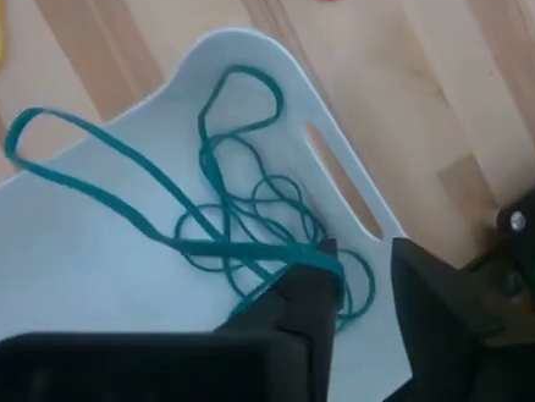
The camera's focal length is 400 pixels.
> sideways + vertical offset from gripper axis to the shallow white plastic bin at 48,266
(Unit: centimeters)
The gripper should go 14.1cm to the left and 4.4cm down.
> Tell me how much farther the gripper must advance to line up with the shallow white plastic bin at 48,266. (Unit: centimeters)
About 6.2cm.
